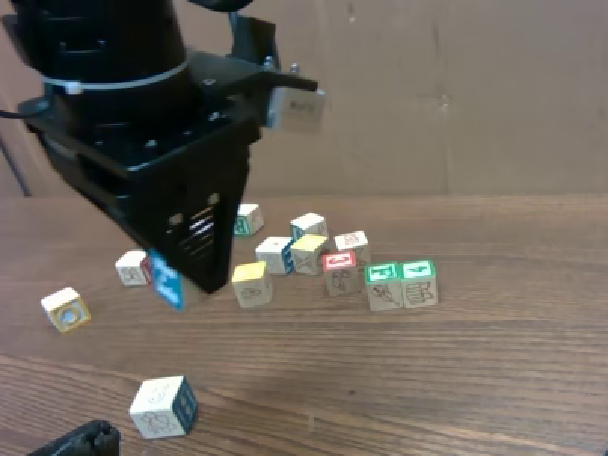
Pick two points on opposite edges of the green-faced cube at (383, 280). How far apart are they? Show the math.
True span: about 3.9 cm
Edges: (382, 265), (386, 308)
Span in the image = sqrt((386 - 382)^2 + (308 - 265)^2) = 43 px
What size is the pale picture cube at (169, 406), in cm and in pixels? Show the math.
True span: about 4.4 cm
Edges: (130, 412), (197, 403)
Span in the image = sqrt((197 - 130)^2 + (412 - 403)^2) = 68 px
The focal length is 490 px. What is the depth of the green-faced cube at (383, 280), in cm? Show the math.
Distance from the camera = focal length * true span / span in the image = 490 * 3.9 / 43 = 44.4 cm
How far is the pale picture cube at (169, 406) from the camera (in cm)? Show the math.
Distance from the camera = focal length * true span / span in the image = 490 * 4.4 / 68 = 31.7 cm
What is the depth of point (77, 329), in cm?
48.3
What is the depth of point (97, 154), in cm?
19.4
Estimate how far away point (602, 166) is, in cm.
56.2
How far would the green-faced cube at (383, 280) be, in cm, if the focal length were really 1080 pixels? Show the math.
Distance from the camera = focal length * true span / span in the image = 1080 * 3.9 / 43 = 98.0 cm
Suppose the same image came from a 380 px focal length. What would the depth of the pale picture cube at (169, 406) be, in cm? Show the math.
Distance from the camera = focal length * true span / span in the image = 380 * 4.4 / 68 = 24.6 cm
